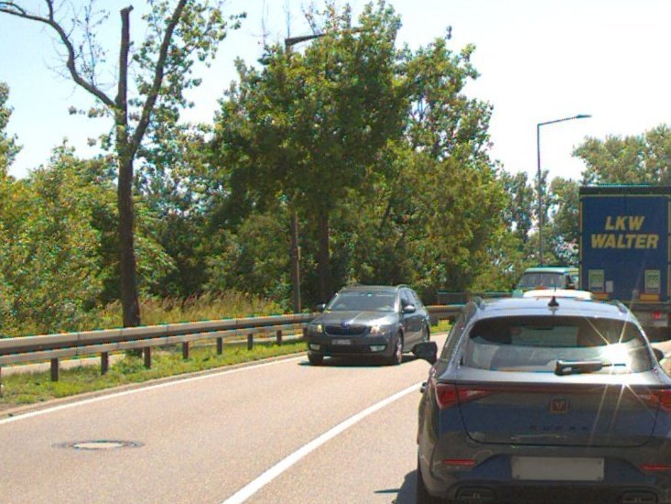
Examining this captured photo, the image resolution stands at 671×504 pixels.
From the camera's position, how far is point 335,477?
11.8 metres

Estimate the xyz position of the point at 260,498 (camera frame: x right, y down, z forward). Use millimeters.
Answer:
(-537, 1686, 10636)

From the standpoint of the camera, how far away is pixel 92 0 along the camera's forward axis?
2563 cm

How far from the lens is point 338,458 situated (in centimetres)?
1312

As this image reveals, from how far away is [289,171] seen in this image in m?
36.6

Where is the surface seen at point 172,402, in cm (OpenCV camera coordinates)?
(-205, 181, 1887)

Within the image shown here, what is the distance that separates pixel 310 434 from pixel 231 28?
1275cm

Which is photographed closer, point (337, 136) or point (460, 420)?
point (460, 420)

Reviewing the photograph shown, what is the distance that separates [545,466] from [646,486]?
60cm

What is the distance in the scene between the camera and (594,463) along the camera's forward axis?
855cm

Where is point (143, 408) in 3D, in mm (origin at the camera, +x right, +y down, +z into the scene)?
(-2318, 1802, 18084)

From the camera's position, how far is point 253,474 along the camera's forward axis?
1200 centimetres

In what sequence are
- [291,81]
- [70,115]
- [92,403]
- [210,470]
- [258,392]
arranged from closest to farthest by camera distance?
[210,470]
[92,403]
[258,392]
[70,115]
[291,81]

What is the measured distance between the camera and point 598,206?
40101 millimetres

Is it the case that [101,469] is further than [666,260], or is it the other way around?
[666,260]

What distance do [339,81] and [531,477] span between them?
98.7ft

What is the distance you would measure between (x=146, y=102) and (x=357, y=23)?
1230 cm

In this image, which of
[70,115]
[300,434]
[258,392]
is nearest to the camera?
[300,434]

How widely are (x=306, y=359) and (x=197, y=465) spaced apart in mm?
16287

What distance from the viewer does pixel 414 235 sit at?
54.8 m

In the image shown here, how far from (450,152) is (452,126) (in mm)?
1015

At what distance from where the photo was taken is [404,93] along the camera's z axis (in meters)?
37.7

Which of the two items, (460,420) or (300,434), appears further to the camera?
(300,434)
